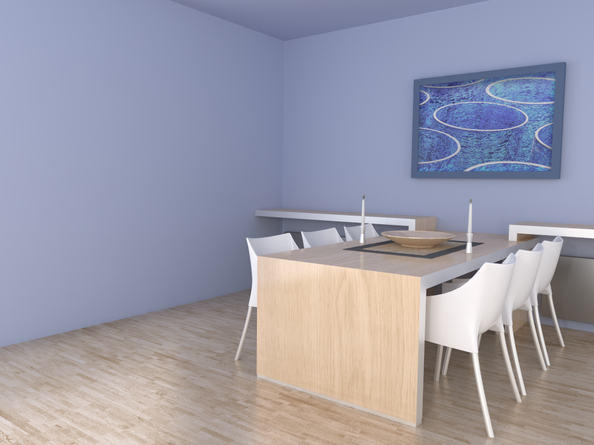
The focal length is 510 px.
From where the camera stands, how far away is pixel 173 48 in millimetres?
4502

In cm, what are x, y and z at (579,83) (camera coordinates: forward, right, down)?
(398, 219, -108)

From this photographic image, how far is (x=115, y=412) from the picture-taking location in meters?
2.54

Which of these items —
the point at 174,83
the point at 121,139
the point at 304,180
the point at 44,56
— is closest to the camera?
the point at 44,56

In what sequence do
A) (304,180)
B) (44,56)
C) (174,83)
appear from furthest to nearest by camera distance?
(304,180), (174,83), (44,56)

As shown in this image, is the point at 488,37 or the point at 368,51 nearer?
the point at 488,37

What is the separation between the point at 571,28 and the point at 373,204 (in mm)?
2219

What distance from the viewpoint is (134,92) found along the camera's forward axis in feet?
13.8

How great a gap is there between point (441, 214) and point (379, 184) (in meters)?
0.70

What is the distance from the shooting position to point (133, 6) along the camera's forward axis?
4.17 meters

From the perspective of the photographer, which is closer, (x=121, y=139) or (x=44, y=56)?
(x=44, y=56)

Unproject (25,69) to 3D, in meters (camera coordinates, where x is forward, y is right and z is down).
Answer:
(3.52, -1.86, -1.05)

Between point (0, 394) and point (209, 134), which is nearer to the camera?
point (0, 394)

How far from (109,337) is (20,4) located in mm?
2379

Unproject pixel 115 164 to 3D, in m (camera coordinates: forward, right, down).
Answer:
(4.12, -1.45, -0.47)

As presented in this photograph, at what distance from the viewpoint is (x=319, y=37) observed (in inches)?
213

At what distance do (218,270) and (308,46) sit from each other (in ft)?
8.39

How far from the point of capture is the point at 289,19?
4.94 meters

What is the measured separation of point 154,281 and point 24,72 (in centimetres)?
192

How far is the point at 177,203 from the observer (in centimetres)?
463

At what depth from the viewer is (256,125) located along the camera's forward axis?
5.41 meters

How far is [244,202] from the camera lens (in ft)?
17.5

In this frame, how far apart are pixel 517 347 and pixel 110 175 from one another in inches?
131
